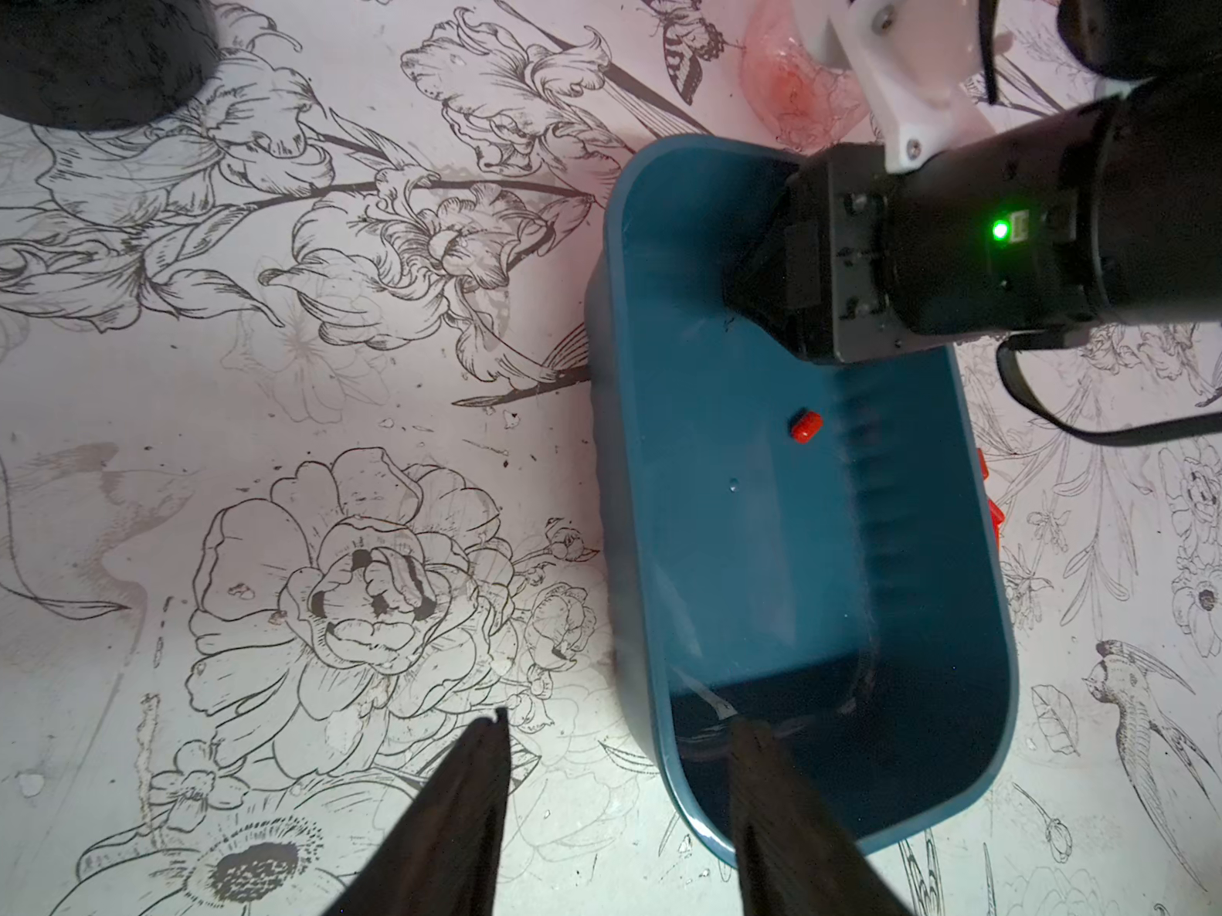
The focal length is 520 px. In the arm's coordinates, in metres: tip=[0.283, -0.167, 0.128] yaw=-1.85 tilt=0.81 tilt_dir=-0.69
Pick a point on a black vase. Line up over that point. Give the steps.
Black vase: at (57, 62)
Spot straight below the gripper: (506, 673)
Offset right in the picture ≈ -0.148 m
Offset up in the picture ≈ 0.172 m
Picture right, in the arm's axes = (cos(yaw), sin(yaw)) = (cos(-1.85), sin(-1.85)) = (-0.276, -0.961)
Picture up, in the arm's axes = (-sin(yaw), cos(yaw)) = (0.961, -0.276)
Move = offset right × picture right + offset up × picture up = -0.148 × (-0.276, -0.961) + 0.172 × (0.961, -0.276) = (0.206, 0.095) m
Goal = tip + move = (0.283, -0.167) + (0.206, 0.095) = (0.489, -0.072) m
Distance to move = √(0.206² + 0.095²) = 0.227 m
Already lined up (within 0.02 m)? 0.227 ≥ 0.02, so no
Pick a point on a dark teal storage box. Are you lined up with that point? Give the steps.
Dark teal storage box: at (809, 603)
Spot straight below the gripper: (506, 673)
Offset right in the picture ≈ 0.144 m
Offset up in the picture ≈ 0.023 m
Picture right, in the arm's axes = (cos(yaw), sin(yaw)) = (cos(-1.85), sin(-1.85)) = (-0.276, -0.961)
Picture up, in the arm's axes = (-sin(yaw), cos(yaw)) = (0.961, -0.276)
Move = offset right × picture right + offset up × picture up = 0.144 × (-0.276, -0.961) + 0.023 × (0.961, -0.276) = (-0.018, -0.145) m
Goal = tip + move = (0.283, -0.167) + (-0.018, -0.145) = (0.265, -0.312) m
Distance to move = √((-0.018)² + (-0.145)²) = 0.146 m
Lined up (within 0.02 m)? 0.146 ≥ 0.02, so no
